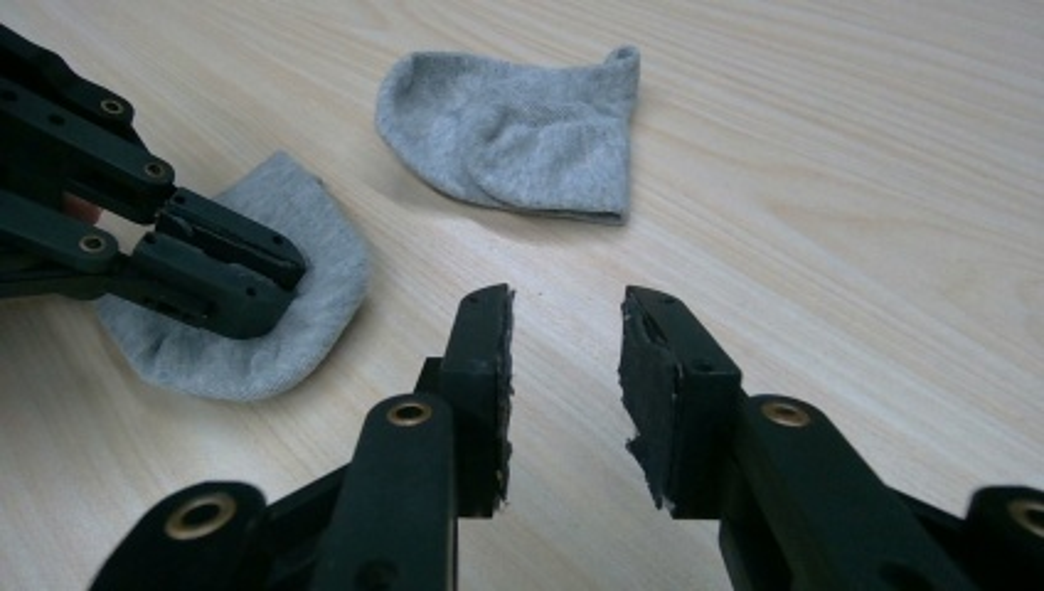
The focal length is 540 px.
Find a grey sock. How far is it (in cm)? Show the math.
Location: (508, 131)
Edge pixels: (379, 115), (629, 136)
Apparent size = √((629 − 379)² + (136 − 115)²) = 251 px
Actual size ≈ 9.1 cm
Distance = focal length × actual size / apparent size = 540 × 9.1 / 251 = 19.6 cm
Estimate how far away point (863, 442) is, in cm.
14.2
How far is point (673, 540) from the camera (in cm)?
13.2
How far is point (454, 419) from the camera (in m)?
0.07
